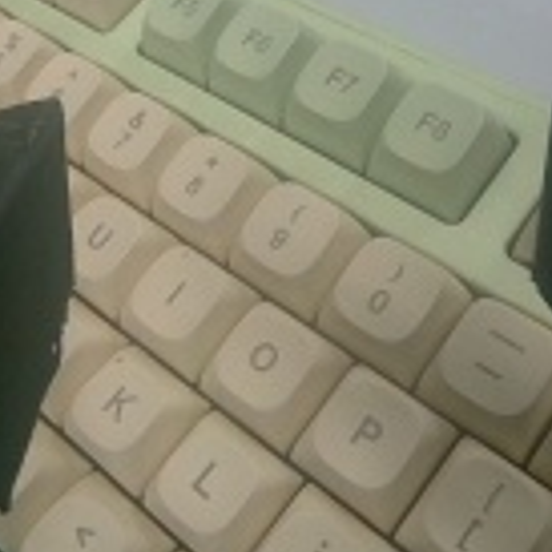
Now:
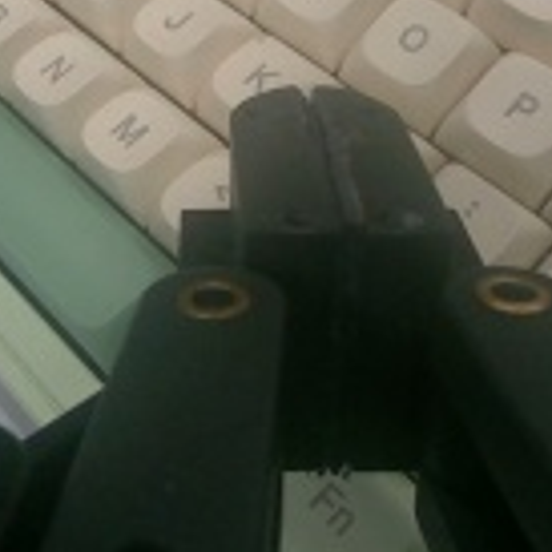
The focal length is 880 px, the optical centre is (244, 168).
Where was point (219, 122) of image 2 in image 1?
[91, 453]
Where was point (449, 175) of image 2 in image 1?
[300, 508]
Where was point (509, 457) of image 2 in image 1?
on the gripper
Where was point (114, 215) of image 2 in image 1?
out of view
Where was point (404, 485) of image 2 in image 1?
out of view
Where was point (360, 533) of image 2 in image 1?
out of view
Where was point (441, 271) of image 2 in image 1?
on the gripper
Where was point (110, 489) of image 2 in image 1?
on the gripper
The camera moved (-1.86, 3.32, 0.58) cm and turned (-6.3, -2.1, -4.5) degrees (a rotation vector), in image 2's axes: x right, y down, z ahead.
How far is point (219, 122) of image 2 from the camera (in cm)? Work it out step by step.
Same point in image 1: (91, 453)
Lens distortion: small
With the camera's turn undone = (91, 453) rotated by (6.3, 2.1, 4.5) degrees = (110, 337)
Disparity in y = 337 - 122 = 215 px
Pixels from centre = 337 - 168 = 169 px
Depth = (focal length * move down - pixels from centre * move ahead) / disparity = (880 * 3.32 - 169 * 0.58) / 215 = (2921.6 - 98.02) / 215 = 2823.58 / 215 = 13.1 cm
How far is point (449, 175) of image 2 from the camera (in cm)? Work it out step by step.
Same point in image 1: (300, 508)
Lens distortion: small
With the camera's turn undone = (300, 508) rotated by (6.3, 2.1, 4.5) degrees = (308, 406)
Disparity in y = 406 - 175 = 231 px
Pixels from centre = 406 - 168 = 238 px
Depth = (focal length * move down - pixels from centre * move ahead) / disparity = (880 * 3.32 - 238 * 0.58) / 231 = (2921.6 - 138.04) / 231 = 2783.56 / 231 = 12.1 cm
